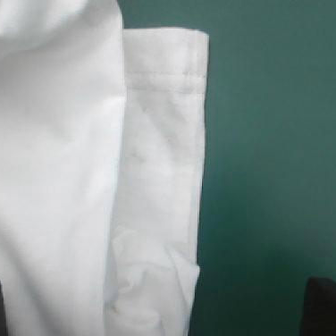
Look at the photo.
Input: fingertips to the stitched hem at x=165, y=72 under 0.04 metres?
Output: No.
